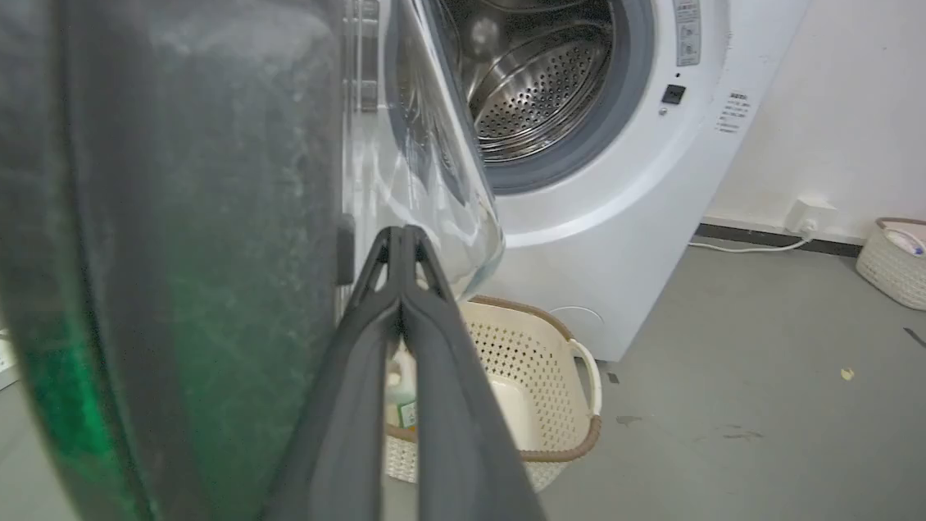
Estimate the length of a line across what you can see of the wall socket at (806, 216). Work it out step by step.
Real span ≈ 11.9 cm
Edge pixels: (788, 212), (832, 223)
Span in the image = √((832 - 788)² + (223 - 212)²) = 45 px
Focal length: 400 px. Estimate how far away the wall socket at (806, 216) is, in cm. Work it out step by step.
Distance = focal length · real span / span in the image = 400 · 11.9 / 45 = 105.8 cm
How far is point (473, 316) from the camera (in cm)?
62.5
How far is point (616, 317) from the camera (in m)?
0.644
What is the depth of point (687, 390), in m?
0.703
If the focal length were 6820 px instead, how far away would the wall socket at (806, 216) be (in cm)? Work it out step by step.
Distance = focal length · real span / span in the image = 6820 · 11.9 / 45 = 1803.5 cm
